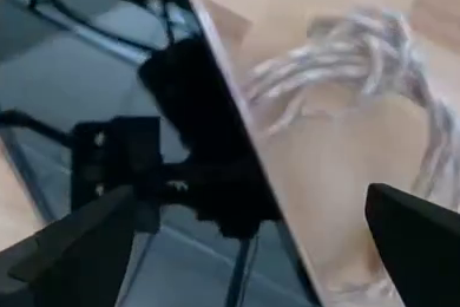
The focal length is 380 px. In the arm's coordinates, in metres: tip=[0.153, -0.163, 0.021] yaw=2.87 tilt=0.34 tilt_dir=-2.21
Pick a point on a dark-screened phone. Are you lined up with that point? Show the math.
Dark-screened phone: pixel (106, 142)
Spot straight below the gripper: (248, 194)
Offset right in the image ~ -0.041 m
Offset up in the image ~ 0.016 m
Image right, in the arm's axes = (cos(yaw), sin(yaw)) = (cos(2.87), sin(2.87)) = (-0.963, 0.268)
Image up, in the arm's axes = (-sin(yaw), cos(yaw)) = (-0.268, -0.963)
Move = offset right * image right + offset up * image up = -0.041 * (-0.963, 0.268) + 0.016 * (-0.268, -0.963) = (0.035, -0.026) m
Goal = tip + move = (0.153, -0.163) + (0.035, -0.026) = (0.188, -0.189) m
Length of the move = sqrt(0.035**2 + (-0.026)**2) = 0.044 m
Lined up (within 0.02 m)? 0.044 >= 0.02, so no
